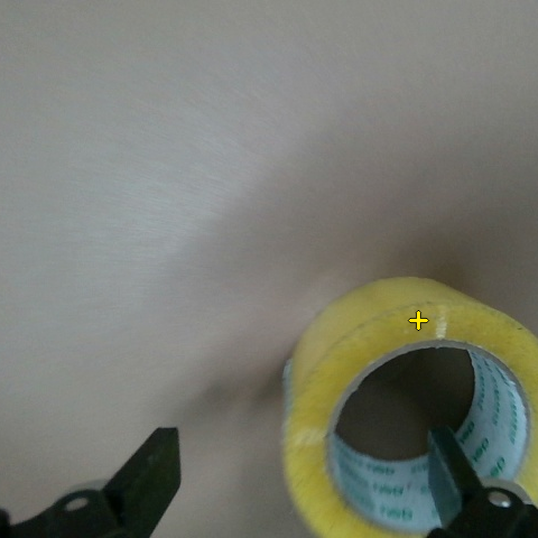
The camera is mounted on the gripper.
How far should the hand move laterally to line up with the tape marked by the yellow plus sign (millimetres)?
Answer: right by 38
